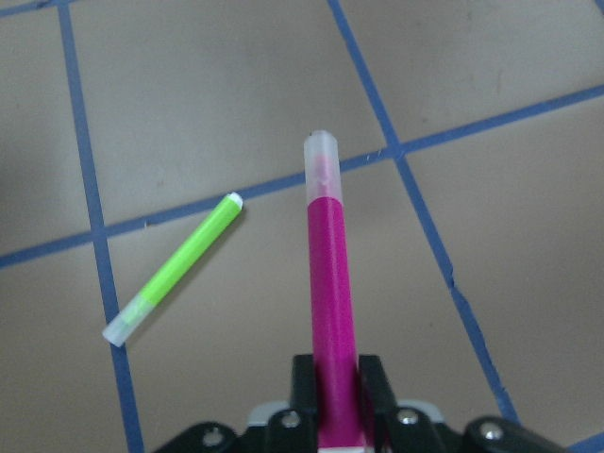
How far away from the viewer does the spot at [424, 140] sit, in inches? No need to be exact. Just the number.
14
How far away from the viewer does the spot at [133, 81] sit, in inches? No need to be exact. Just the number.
15
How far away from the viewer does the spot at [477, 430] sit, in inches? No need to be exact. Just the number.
4
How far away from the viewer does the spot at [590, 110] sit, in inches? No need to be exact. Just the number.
14
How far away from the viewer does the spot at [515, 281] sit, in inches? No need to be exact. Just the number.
13
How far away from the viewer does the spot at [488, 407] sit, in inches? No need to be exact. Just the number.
11
